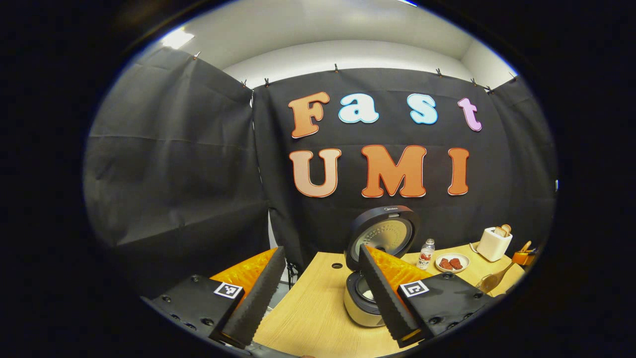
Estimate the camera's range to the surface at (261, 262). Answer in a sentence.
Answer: The surface at (261, 262) appears at a camera distance of 10.9 cm.
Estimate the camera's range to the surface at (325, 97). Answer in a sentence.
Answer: The surface at (325, 97) appears at a camera distance of 87.6 cm.
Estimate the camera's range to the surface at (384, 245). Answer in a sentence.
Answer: The surface at (384, 245) appears at a camera distance of 41.7 cm.
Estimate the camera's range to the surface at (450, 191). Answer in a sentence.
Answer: The surface at (450, 191) appears at a camera distance of 68.0 cm.
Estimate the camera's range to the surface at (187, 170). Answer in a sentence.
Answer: The surface at (187, 170) appears at a camera distance of 51.3 cm.
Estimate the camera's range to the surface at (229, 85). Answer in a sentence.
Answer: The surface at (229, 85) appears at a camera distance of 75.6 cm.
